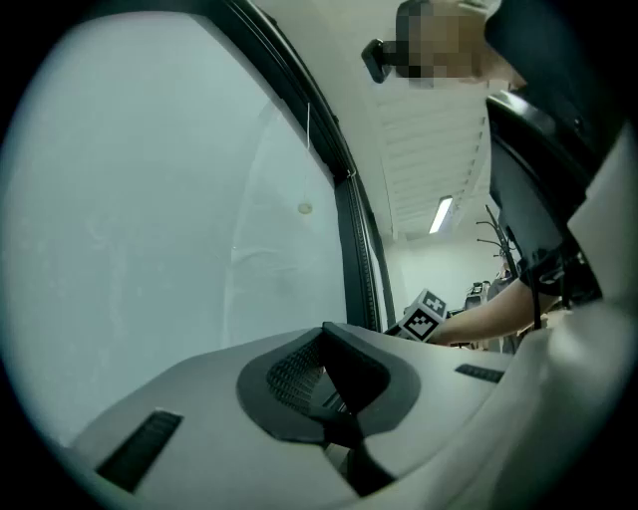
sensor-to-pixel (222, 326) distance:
0.12 metres
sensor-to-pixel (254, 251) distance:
0.18 metres
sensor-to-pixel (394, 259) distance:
2.32 metres
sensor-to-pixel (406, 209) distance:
2.13 metres
